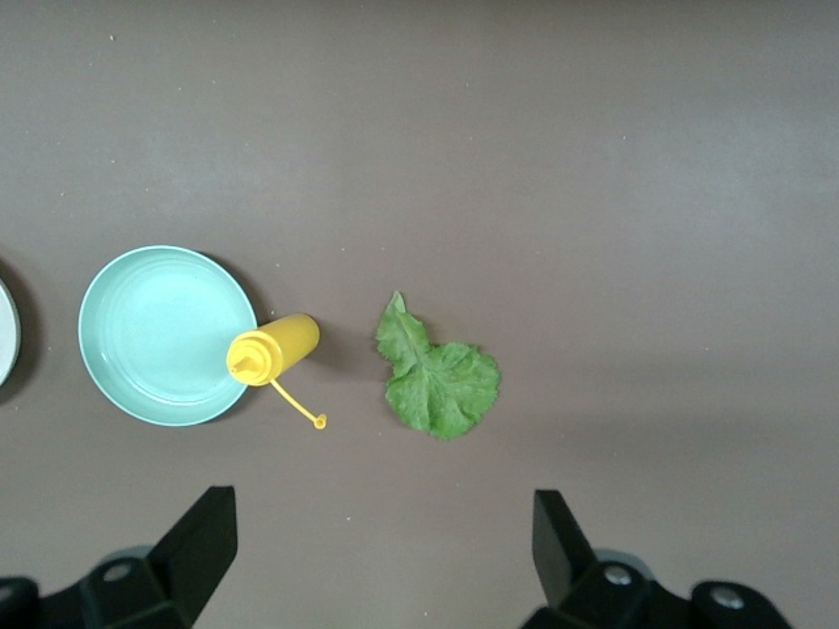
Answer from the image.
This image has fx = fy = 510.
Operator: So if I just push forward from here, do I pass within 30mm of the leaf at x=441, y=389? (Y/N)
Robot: N
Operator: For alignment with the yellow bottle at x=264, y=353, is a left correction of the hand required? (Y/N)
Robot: Y
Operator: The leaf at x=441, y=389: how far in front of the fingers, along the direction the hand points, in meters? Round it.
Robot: Close to 0.39m.
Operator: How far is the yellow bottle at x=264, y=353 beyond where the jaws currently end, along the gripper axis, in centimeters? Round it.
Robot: The yellow bottle at x=264, y=353: 25cm.
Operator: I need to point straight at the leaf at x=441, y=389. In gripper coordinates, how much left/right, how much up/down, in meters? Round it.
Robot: The gripper should go 0.03m right and 0.07m down.
